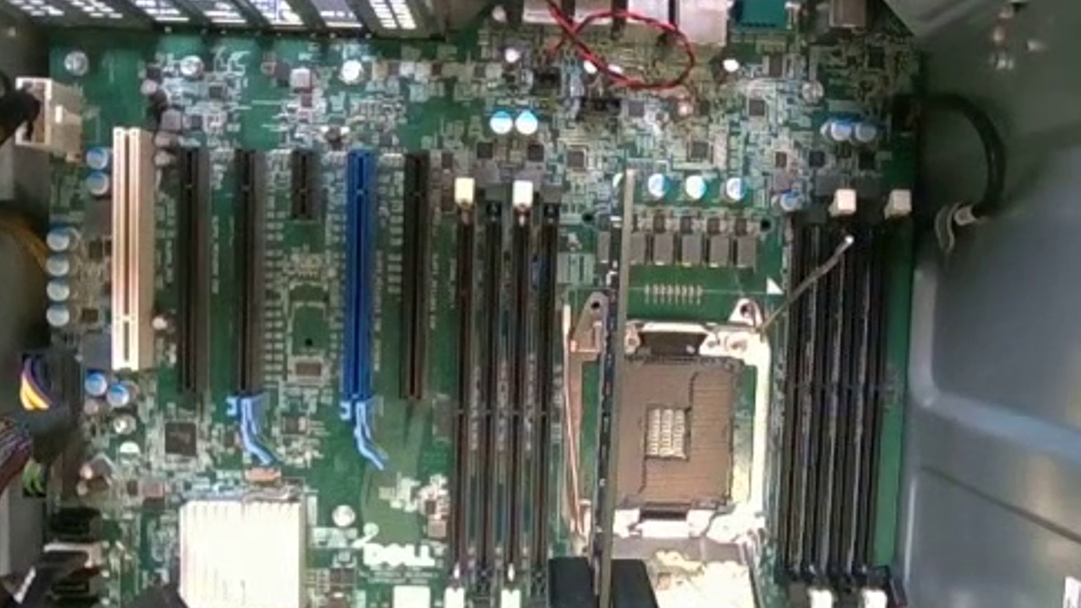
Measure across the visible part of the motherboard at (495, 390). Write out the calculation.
Actual span ≈ 30.8 cm
Endpoints: (80, 400), (902, 382)
Span in pixels = √((902 − 80)² + (400 − 382)²) = 822 px
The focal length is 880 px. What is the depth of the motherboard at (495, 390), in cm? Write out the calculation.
Distance = focal length × actual span ÷ span in pixels = 880 × 30.8 ÷ 822 = 33.0 cm
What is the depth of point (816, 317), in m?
0.33
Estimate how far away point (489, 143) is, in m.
0.32
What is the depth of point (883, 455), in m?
0.33
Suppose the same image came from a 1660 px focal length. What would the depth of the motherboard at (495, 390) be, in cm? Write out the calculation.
Distance = focal length × actual span ÷ span in pixels = 1660 × 30.8 ÷ 822 = 62.2 cm
